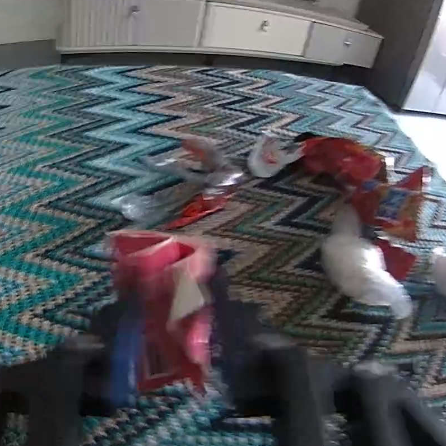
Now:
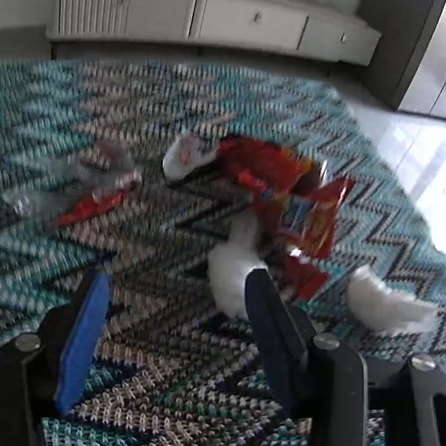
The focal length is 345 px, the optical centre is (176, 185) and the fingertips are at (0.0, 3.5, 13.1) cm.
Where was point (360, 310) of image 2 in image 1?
[444, 285]
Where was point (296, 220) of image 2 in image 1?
[392, 208]
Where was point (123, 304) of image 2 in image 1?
[254, 302]
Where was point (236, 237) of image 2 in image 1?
[344, 228]
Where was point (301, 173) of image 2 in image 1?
[379, 167]
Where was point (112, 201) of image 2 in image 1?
[222, 201]
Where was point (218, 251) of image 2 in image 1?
[334, 241]
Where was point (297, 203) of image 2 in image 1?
[395, 191]
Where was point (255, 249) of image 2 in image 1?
[363, 237]
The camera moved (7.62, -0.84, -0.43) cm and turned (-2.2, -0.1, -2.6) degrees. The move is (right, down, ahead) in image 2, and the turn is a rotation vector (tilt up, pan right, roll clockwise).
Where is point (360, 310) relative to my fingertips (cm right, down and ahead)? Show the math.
Same point in image 1: (444, 285)
Lens distortion: too large to triangulate
Depth ≈ 20.3 cm
Right of the camera ≈ 12.7 cm
Down from the camera ≈ 8.6 cm
From the fingertips = (right, down, depth) - fingertips = (12.7, 8.6, 20.3) - (0.0, 3.5, 13.1) = (12.7, 5.1, 7.2) cm
If I closed now, would that point be between the fingertips? no
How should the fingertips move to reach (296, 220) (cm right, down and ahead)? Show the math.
Same point in image 1: (392, 208)
Lens distortion: too large to triangulate
Depth ≈ 21.2 cm
Right of the camera ≈ 7.7 cm
Down from the camera ≈ 2.2 cm
From the fingertips = (right, down, depth) - fingertips = (7.7, 2.2, 21.2) - (0.0, 3.5, 13.1) = (7.7, -1.3, 8.1) cm
If I closed now, would that point be between the fingertips? no
